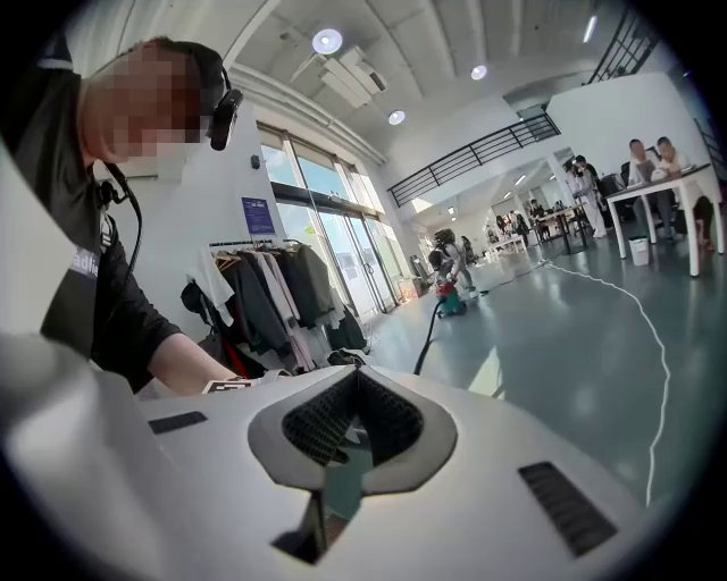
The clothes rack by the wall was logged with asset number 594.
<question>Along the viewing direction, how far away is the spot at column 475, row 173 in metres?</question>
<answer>4.11 m</answer>
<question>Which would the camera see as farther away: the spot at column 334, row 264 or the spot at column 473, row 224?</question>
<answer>the spot at column 473, row 224</answer>
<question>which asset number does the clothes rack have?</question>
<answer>The clothes rack's asset number is 594.</answer>
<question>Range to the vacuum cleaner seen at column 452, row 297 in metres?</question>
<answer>2.15 m</answer>
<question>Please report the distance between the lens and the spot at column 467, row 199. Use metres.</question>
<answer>5.37 m</answer>
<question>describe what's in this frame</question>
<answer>A fisheye view of a bright, high-ceilinged room with a green floor, where a person in black leans in at the left and others stand or sit at tables in the background.</answer>
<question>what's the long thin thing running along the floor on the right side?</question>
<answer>a white cable</answer>
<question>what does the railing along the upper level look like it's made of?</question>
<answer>It looks like black-painted metal.</answer>
